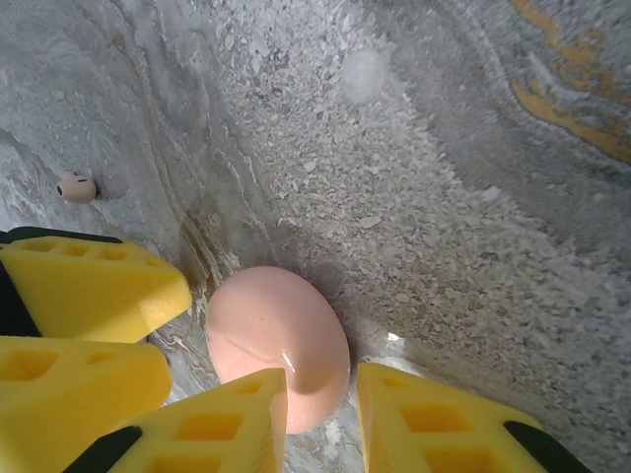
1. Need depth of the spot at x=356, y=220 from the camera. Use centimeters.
9.9 centimeters
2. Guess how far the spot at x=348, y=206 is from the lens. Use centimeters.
10.0 centimeters
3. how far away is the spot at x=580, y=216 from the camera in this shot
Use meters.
0.069 meters
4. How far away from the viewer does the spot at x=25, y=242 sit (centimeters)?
13.3 centimeters
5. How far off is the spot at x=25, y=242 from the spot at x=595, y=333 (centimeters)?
16.7 centimeters
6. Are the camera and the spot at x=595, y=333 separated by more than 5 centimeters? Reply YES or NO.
YES
